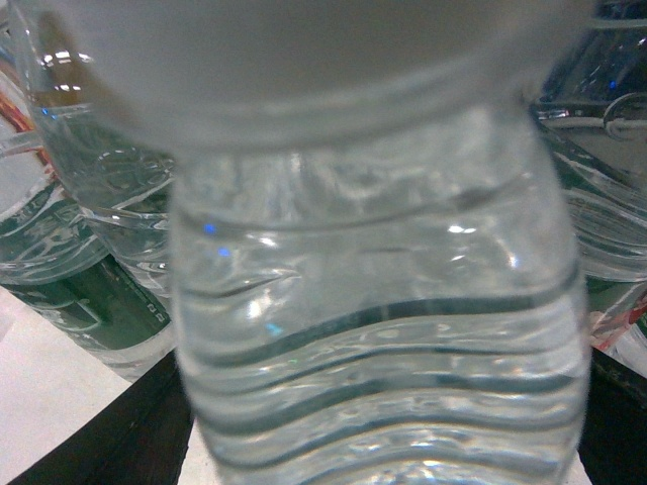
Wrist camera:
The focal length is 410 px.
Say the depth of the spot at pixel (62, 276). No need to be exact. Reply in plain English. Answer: Somewhere near 0.14 m.
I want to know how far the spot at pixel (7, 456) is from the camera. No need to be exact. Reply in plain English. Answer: Looks like 0.23 m.
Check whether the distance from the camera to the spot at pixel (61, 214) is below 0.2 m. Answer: yes
